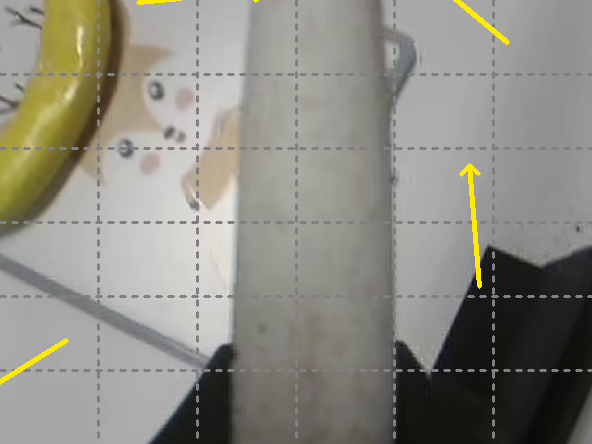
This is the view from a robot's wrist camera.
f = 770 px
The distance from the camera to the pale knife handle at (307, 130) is 0.081 metres.
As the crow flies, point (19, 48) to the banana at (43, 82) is 0.055 metres.
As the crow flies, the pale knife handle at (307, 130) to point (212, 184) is 0.365 metres.
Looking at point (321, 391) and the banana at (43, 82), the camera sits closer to point (321, 391).
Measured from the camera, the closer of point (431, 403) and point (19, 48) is point (431, 403).
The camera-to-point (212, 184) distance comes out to 0.443 metres.
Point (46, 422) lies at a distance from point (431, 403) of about 0.392 metres.
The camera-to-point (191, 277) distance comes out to 0.438 metres.
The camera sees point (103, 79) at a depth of 0.446 metres.
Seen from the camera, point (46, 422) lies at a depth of 0.442 metres.
